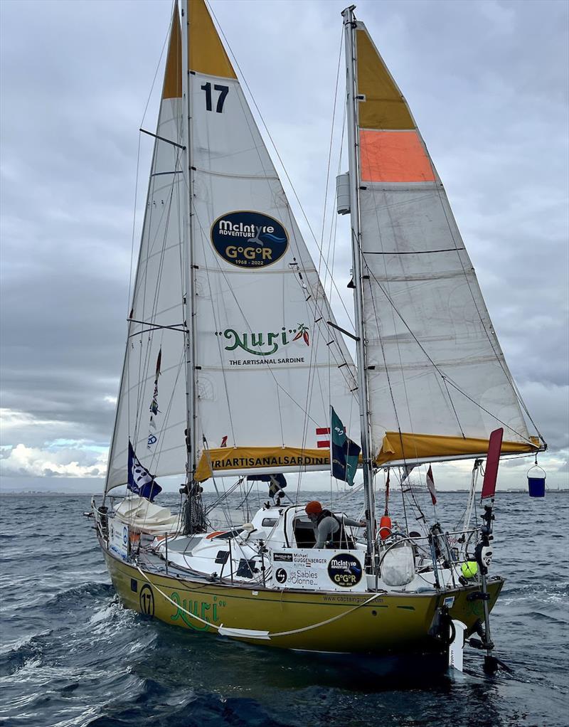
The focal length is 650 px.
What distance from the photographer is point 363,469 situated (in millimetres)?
10422

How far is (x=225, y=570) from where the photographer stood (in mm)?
11734

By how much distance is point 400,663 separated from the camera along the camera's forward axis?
959 cm

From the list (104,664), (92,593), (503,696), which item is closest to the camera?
(503,696)

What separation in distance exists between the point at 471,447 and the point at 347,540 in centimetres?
253

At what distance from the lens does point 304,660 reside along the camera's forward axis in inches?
389

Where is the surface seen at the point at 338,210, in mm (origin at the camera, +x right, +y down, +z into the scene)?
(930, -2620, 11109)

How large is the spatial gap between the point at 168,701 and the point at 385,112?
1000cm

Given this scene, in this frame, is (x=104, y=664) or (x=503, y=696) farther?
(x=104, y=664)

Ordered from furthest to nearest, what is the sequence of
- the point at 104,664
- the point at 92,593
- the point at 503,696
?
1. the point at 92,593
2. the point at 104,664
3. the point at 503,696

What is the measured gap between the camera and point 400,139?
11.5m

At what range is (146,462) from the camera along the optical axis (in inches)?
640

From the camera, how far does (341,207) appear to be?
11.1 metres

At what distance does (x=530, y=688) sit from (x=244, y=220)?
469 inches

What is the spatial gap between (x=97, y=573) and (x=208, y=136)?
1343cm

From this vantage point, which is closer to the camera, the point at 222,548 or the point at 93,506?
the point at 222,548

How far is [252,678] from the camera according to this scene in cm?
938

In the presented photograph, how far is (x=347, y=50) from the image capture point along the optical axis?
441 inches

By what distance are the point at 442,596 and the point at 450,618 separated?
329mm

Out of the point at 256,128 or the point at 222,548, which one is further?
the point at 256,128

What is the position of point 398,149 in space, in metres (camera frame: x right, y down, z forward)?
(1.99, -3.73, 11.33)

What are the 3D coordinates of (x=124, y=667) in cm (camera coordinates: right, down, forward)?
(-256, 488, 1043)

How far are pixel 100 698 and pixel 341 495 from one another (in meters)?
5.18
